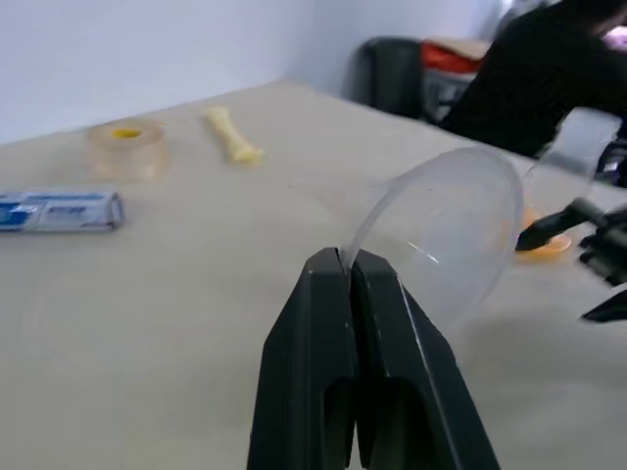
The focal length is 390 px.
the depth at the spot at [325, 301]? Close to 2.7 in.
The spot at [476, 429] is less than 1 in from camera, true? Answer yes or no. no
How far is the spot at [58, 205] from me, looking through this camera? I'd estimate 15.7 in.
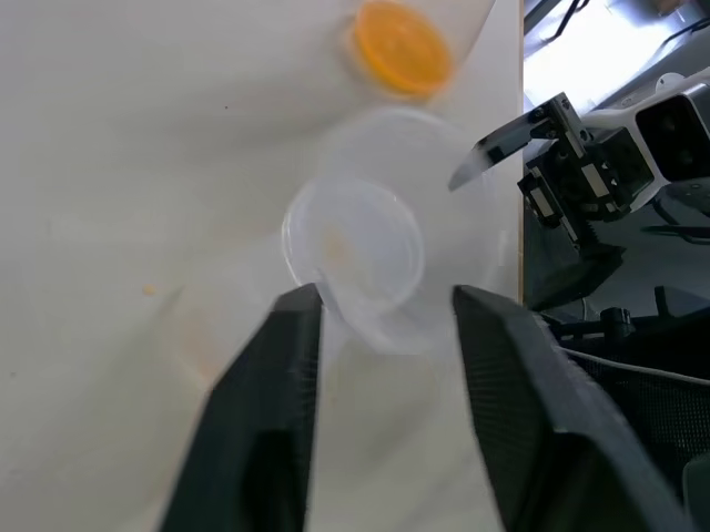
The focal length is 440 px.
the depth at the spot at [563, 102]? Close to 9.5 in.
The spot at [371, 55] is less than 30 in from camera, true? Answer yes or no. yes
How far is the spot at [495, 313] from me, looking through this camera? I'd estimate 3.1 in.
